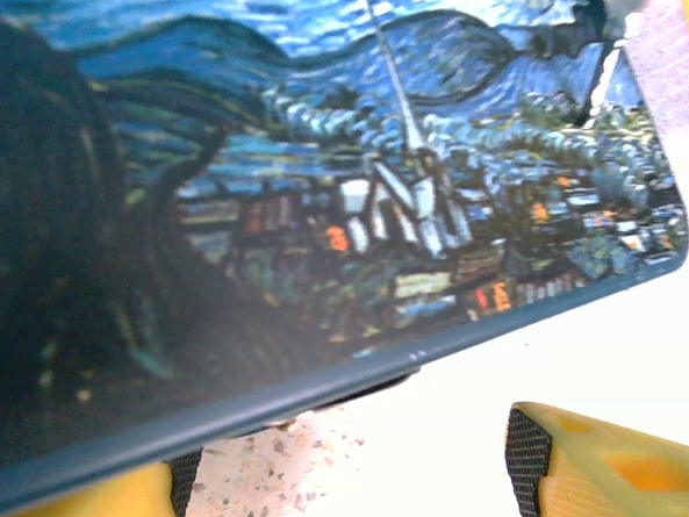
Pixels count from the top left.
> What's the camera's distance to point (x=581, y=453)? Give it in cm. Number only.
6.8
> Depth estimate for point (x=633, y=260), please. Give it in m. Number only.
0.075
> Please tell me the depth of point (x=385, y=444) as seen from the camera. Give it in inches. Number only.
5.0
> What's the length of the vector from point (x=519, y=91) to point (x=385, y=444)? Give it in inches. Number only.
3.8
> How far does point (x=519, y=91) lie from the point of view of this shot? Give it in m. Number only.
0.071
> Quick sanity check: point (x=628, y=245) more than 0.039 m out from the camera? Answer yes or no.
Yes
